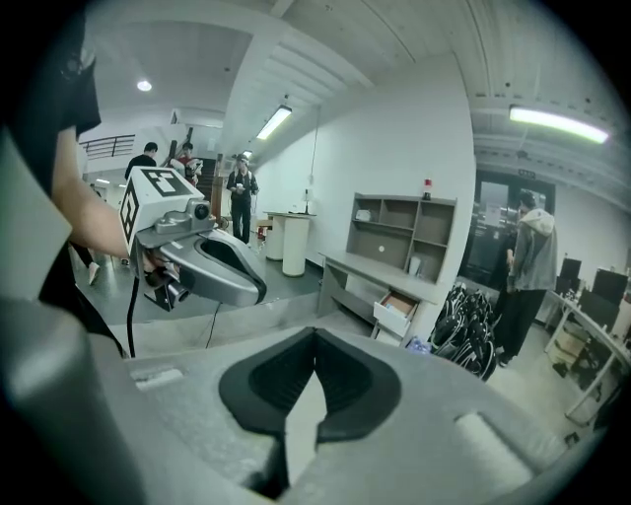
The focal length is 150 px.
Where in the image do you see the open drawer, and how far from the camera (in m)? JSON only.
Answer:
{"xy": [397, 307], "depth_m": 0.822}

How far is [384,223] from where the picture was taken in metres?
1.244

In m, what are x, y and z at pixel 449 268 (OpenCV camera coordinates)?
(0.973, 0.115, 0.884)

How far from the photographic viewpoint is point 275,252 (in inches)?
87.73

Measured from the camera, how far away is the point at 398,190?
1146 mm

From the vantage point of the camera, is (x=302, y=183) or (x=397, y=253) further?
(x=302, y=183)

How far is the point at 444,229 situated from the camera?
893 millimetres

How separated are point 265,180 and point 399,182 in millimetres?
3524

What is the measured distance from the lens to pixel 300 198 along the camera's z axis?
7.719 feet

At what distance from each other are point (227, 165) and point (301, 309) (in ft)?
16.005

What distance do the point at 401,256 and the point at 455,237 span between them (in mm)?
456

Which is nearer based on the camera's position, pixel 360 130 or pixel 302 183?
pixel 360 130

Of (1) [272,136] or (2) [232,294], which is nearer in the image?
(2) [232,294]

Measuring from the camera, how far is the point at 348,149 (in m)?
1.528

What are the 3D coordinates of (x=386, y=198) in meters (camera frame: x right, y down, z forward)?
(0.579, -0.454, 1.129)

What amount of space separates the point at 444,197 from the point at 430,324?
3.361ft

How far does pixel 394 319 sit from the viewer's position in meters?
0.731

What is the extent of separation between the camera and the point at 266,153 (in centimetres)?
362.5
